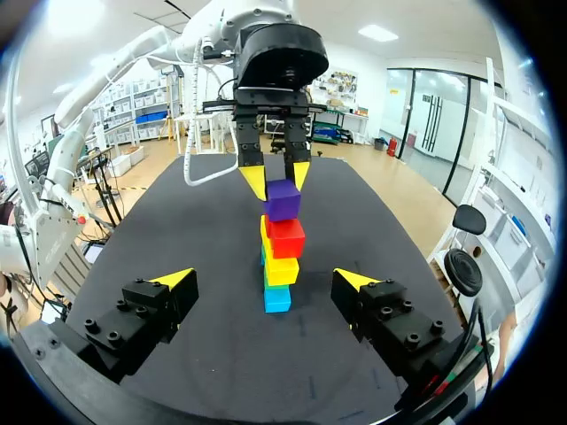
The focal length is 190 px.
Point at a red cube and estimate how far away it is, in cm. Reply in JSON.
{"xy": [286, 235], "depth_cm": 18.1}
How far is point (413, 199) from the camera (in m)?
2.038
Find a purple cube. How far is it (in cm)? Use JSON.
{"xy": [284, 197], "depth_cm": 17.5}
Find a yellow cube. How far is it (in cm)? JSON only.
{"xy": [282, 270], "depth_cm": 18.2}
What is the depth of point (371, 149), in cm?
381.2
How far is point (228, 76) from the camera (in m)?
3.189
